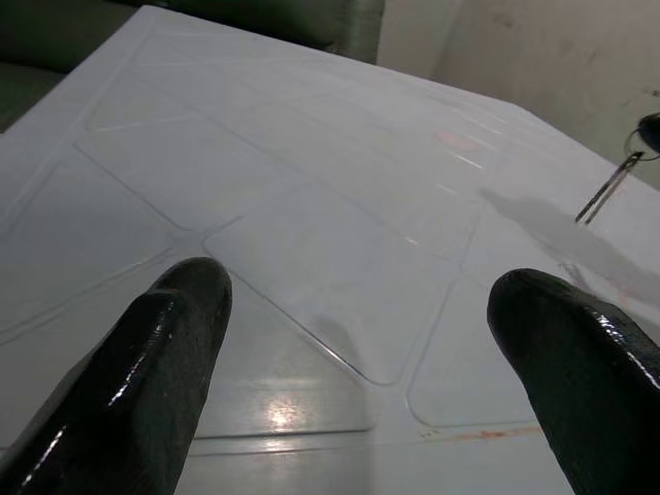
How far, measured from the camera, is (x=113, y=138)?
0.248 m

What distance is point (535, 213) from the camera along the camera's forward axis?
1.194 ft

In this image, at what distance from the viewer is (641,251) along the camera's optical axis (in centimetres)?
36.4

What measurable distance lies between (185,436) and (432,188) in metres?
0.297

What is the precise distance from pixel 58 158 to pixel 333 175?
0.167 m

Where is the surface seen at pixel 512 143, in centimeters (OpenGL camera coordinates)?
(24.1, 13.7, -56.5)

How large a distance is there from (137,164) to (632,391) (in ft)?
0.780

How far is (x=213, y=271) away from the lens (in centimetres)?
9.3

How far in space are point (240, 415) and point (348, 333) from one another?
5.8cm

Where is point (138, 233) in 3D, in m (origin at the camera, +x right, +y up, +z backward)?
(-0.085, 0.005, -0.182)

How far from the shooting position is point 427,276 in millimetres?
226

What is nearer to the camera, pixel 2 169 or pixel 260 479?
pixel 260 479

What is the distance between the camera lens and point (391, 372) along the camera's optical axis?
160 mm

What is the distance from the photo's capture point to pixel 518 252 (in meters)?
0.289

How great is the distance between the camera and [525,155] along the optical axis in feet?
1.742

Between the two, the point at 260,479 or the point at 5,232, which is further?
the point at 5,232

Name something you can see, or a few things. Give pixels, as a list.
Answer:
- keys (607,185)

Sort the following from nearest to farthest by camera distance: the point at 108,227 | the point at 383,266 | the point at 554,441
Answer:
1. the point at 554,441
2. the point at 108,227
3. the point at 383,266
